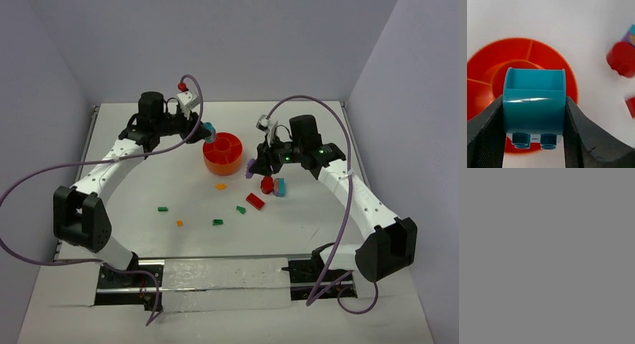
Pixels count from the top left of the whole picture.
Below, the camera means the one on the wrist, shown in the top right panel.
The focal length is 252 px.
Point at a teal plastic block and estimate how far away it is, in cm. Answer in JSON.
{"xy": [533, 97], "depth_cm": 12.6}
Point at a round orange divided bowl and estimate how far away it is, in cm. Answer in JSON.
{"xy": [478, 84], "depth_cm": 30.6}
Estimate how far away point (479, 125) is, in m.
0.095
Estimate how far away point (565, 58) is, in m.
0.435
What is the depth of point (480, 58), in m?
0.318
